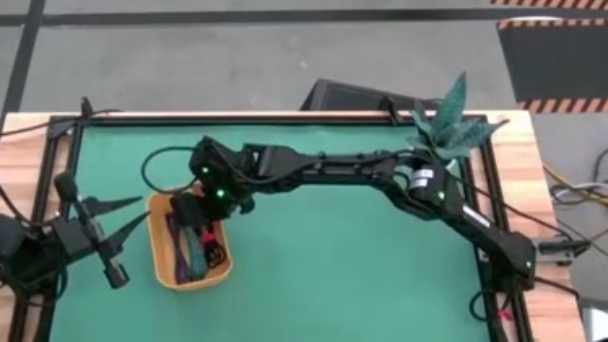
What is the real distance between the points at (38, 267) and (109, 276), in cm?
10.2
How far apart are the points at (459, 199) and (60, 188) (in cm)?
60.2
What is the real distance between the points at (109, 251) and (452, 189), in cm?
52.5
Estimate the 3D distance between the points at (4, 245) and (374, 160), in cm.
52.9
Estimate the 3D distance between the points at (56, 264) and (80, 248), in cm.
8.0
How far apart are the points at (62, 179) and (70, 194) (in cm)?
2.4
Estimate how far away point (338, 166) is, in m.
0.796
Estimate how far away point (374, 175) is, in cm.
76.7
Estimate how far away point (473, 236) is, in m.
0.858
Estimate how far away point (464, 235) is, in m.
0.862
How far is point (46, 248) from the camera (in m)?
0.739
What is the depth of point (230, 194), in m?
0.907
